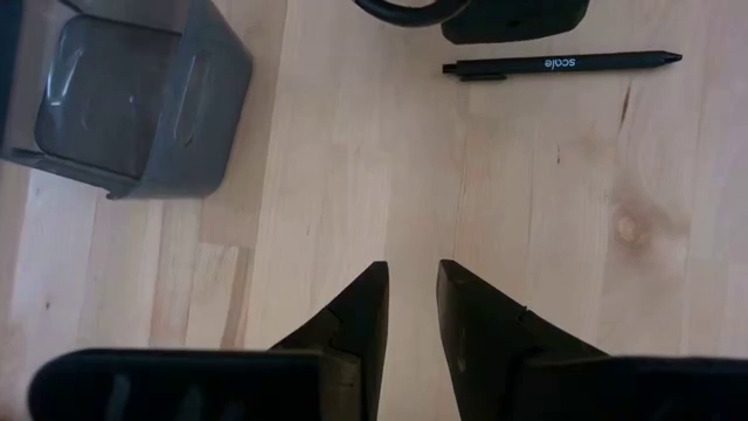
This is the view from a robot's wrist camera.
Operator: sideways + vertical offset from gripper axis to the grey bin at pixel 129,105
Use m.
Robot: 0.207 m to the left, 0.035 m up
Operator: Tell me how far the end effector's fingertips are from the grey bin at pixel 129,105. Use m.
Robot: 0.296 m
